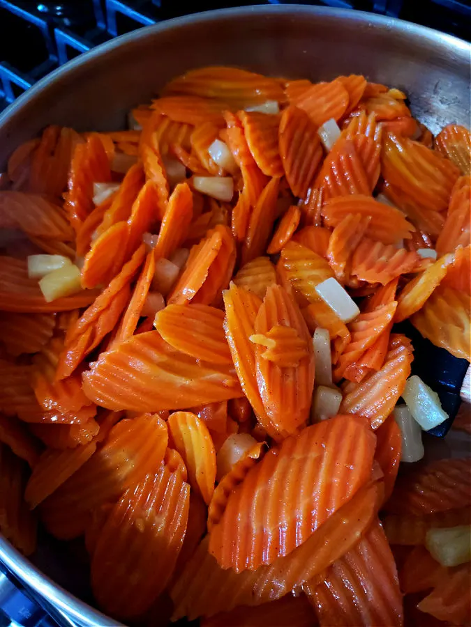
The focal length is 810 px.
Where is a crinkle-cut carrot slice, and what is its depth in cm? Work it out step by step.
Location: (276, 576)
Opposite edges: (174, 608), (374, 513)
Size in pixels = sqrt((374 - 174)^2 + (608 - 513)^2) = 221 px
Actual size: about 7.0 cm
Depth = focal length * actual size / size in pixels = 810 * 7.0 / 221 = 25.7 cm
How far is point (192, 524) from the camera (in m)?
0.27
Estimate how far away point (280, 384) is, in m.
0.27
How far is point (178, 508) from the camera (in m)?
0.26
